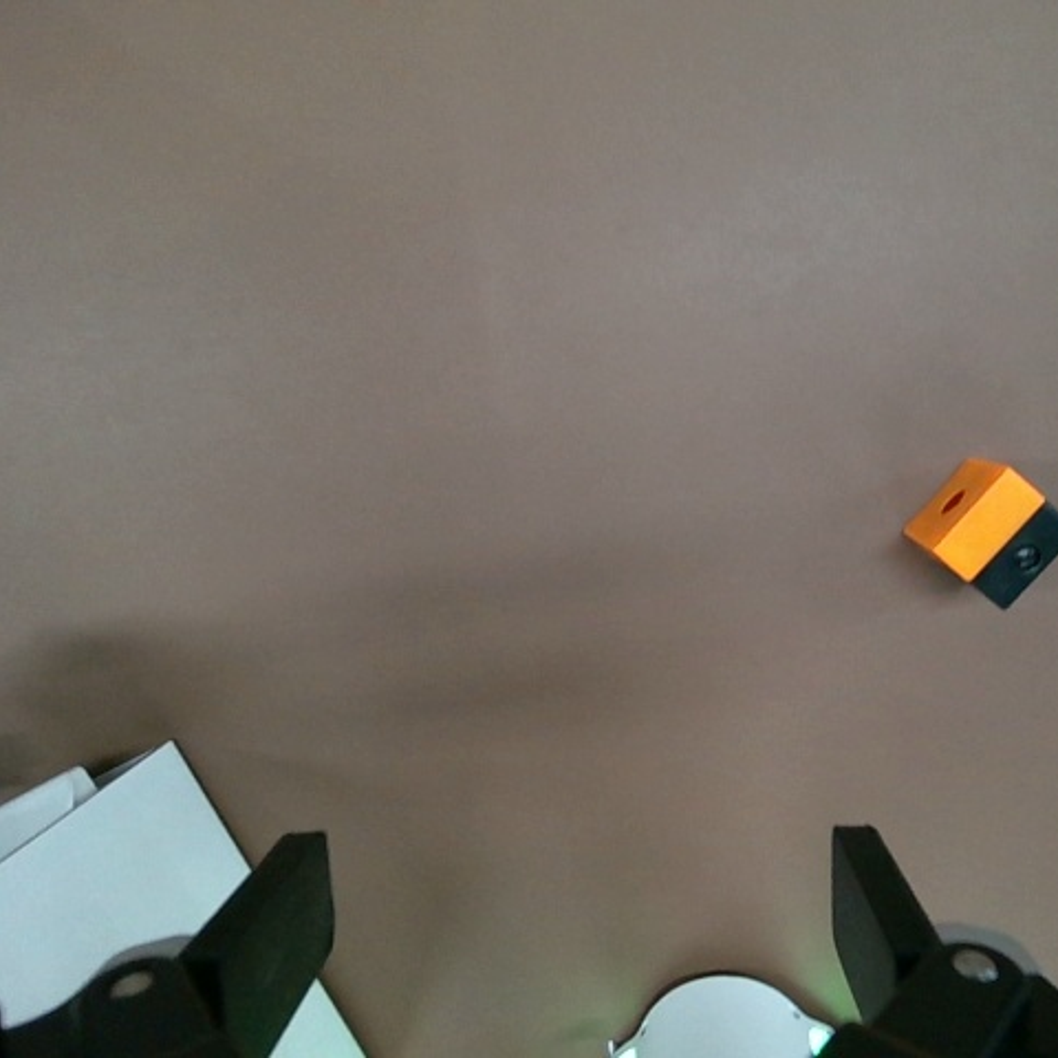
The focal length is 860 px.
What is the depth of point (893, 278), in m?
0.589
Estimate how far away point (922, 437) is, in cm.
60.8
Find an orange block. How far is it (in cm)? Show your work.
Location: (988, 501)
Endpoints: (937, 558), (1015, 470)
Size in pixels = sqrt((1015 - 937)^2 + (558 - 470)^2) = 118 px
Physical size ≈ 7.3 cm
Distance from the camera = focal length * physical size / size in pixels = 860 * 7.3 / 118 = 53.2 cm
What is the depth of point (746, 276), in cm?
59.1
